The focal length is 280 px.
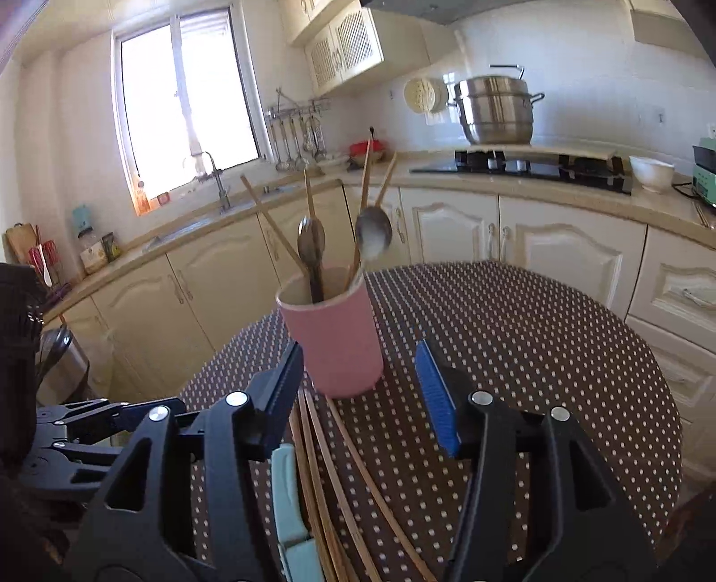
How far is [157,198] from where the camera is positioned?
1.262 m

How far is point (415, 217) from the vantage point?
3.134 ft

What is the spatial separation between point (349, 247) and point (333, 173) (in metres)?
0.547

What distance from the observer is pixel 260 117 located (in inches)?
57.90

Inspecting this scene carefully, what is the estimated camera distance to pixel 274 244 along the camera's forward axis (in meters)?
1.170

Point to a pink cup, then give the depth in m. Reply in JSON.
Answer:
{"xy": [336, 344], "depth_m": 0.223}

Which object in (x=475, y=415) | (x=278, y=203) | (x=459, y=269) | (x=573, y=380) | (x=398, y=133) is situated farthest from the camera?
(x=398, y=133)

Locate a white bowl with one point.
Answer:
[651,172]

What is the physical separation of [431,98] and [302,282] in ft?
4.529

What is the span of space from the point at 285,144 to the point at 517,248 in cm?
150.6

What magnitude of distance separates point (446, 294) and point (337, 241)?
1.013 metres

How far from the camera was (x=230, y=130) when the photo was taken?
1455 mm

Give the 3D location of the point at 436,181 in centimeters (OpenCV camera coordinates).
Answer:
(23.6, -29.1, 79.2)

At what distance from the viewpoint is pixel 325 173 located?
166.8 cm

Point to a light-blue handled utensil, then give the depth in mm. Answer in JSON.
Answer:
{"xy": [286, 492], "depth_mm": 159}

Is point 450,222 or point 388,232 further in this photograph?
point 450,222

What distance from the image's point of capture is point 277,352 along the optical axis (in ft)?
1.093

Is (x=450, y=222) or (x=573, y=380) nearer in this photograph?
(x=573, y=380)

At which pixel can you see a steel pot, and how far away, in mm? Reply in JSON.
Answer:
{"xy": [497, 112], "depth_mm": 696}

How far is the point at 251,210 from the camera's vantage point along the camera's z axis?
107.4 cm

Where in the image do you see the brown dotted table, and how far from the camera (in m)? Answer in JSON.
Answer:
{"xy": [537, 358], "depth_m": 0.231}

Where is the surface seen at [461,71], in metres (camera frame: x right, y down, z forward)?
(0.498, -1.000, 1.005)
